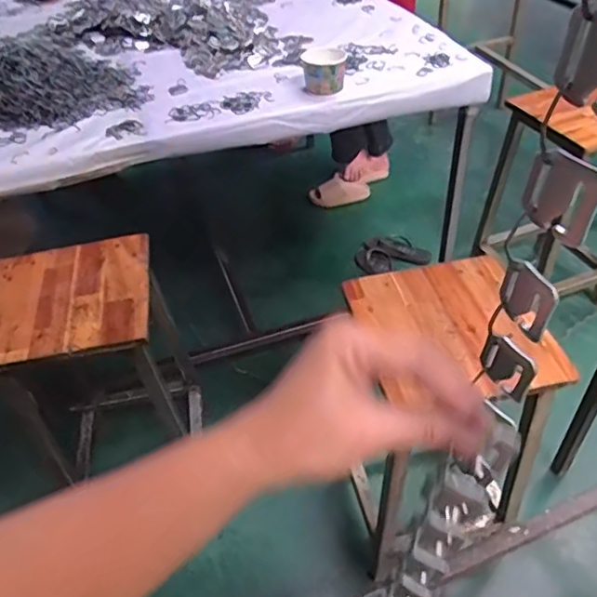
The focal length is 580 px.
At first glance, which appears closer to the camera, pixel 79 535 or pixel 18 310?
pixel 79 535

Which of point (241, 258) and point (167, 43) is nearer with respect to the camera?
point (167, 43)

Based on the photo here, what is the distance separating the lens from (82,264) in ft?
3.69

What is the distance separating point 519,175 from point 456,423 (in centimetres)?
155.7

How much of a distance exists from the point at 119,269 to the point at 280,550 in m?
0.73

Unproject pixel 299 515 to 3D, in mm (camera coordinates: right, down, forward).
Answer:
(3, 506, 1351)

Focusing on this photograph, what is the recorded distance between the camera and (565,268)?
1.94m

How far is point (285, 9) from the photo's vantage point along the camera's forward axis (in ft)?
5.43

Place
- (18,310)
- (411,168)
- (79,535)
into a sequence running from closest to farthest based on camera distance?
(79,535) < (18,310) < (411,168)

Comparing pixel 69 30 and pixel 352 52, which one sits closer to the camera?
pixel 352 52

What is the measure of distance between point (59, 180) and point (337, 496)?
2.982ft

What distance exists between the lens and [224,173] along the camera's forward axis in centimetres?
212.6

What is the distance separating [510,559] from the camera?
52.40 inches

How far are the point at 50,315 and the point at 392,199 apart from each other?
5.523ft

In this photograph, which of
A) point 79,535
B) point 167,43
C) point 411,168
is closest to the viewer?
point 79,535

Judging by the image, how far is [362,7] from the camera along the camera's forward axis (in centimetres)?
161.9

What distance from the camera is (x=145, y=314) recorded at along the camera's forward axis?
1.00 meters

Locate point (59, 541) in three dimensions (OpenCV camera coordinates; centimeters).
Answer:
(-12.1, 12.3, 29.4)

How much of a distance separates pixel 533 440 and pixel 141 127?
38.07 inches

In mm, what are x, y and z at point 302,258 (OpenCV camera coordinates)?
(16, -155, 2223)

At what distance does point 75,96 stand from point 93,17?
45.6 cm

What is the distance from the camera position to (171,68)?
4.540 feet

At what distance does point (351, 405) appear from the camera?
272 millimetres
